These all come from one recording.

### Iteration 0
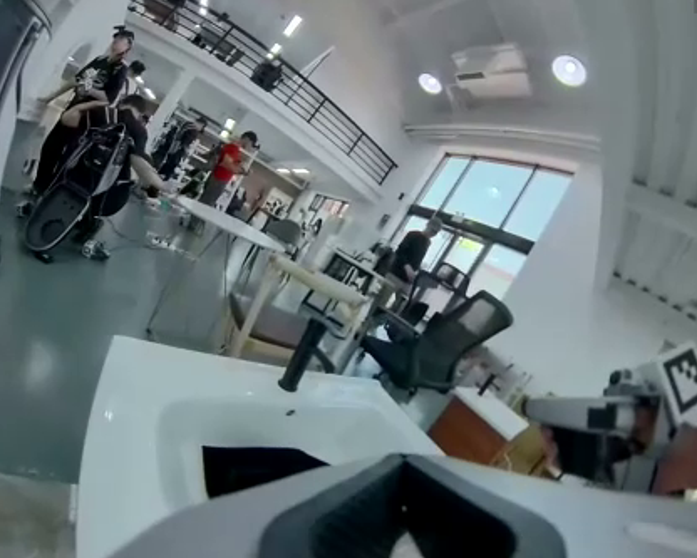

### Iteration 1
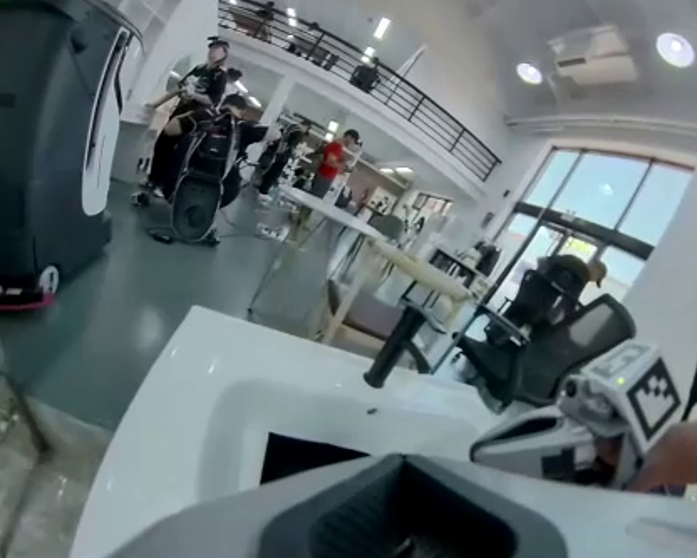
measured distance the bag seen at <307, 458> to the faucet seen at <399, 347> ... 0.8 ft
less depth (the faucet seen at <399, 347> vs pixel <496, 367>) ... the faucet seen at <399, 347>
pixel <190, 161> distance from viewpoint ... 5.4 ft
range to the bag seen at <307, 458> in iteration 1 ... 1.2 ft
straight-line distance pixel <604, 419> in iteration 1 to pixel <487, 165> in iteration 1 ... 23.3 ft
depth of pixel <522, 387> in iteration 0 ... 8.9 ft
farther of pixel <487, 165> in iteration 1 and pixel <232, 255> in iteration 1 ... pixel <487, 165> in iteration 1
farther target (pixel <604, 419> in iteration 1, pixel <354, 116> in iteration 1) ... pixel <354, 116> in iteration 1
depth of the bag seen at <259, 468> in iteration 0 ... 1.3 ft
